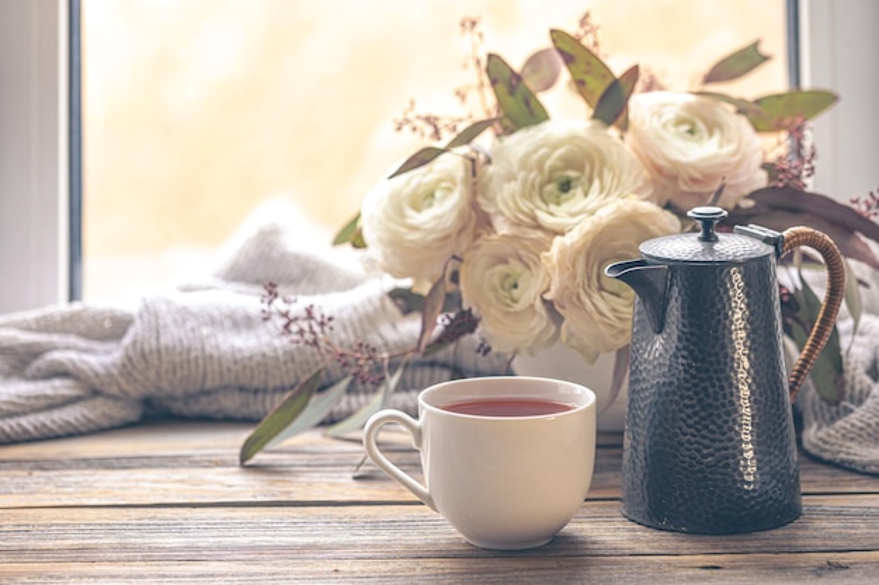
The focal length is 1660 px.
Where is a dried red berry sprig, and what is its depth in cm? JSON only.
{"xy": [360, 352], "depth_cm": 104.8}
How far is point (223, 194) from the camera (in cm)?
137.0
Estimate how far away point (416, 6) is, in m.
1.337
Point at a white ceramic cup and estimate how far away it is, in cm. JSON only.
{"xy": [499, 458], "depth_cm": 83.4}
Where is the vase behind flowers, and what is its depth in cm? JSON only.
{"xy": [580, 375], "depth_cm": 102.1}
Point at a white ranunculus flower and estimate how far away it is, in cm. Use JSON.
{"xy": [558, 177], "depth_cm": 98.6}
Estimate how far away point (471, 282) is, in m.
0.993
